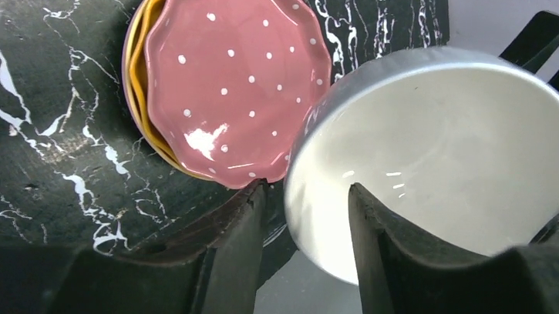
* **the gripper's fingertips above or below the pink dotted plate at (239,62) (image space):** below
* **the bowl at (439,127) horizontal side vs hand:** right
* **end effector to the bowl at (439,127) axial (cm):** 3.2
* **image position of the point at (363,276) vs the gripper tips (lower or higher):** lower
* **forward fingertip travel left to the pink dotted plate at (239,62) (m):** 0.171
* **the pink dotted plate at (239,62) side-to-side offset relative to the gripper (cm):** 6.4 left
